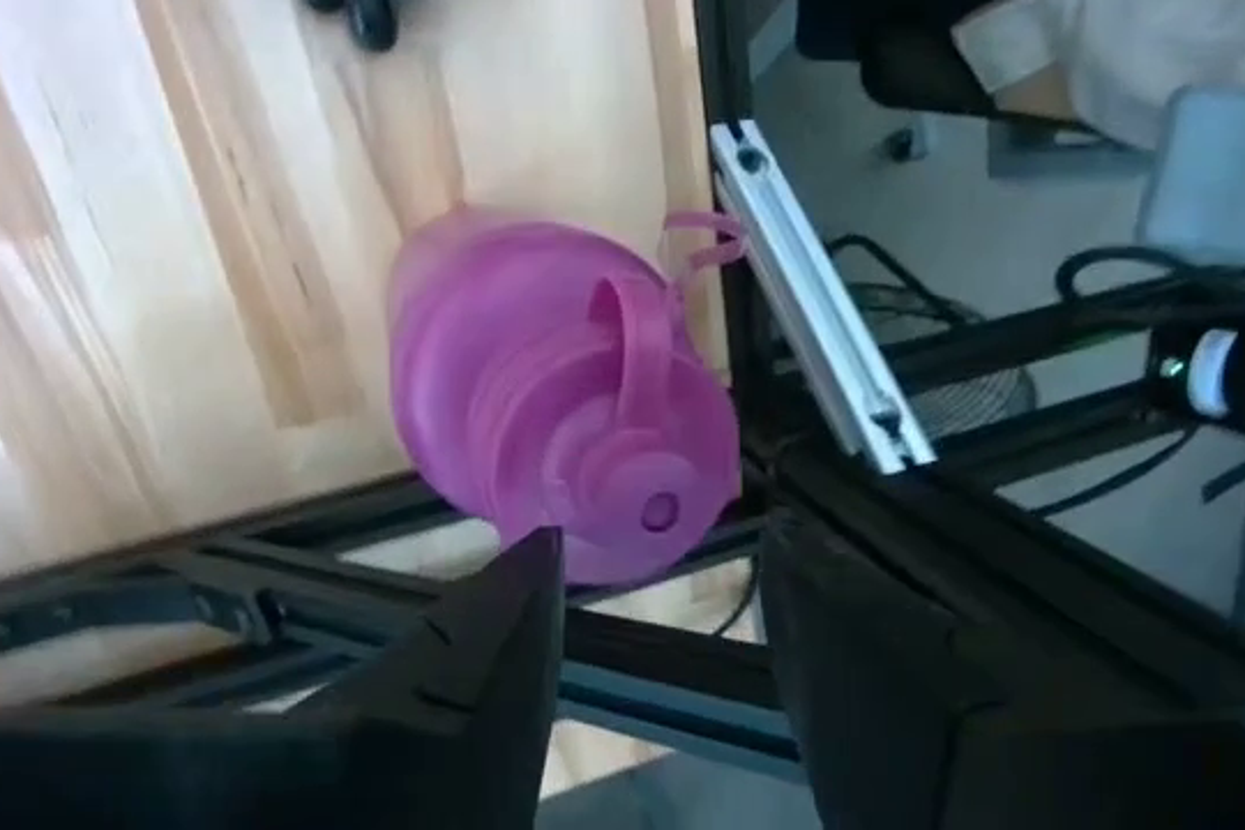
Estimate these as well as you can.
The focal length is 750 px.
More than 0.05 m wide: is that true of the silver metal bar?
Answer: no
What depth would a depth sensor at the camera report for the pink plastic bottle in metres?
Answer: around 0.130 m
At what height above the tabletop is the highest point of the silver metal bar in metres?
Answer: around 0.101 m
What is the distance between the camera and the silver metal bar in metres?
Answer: around 0.251 m
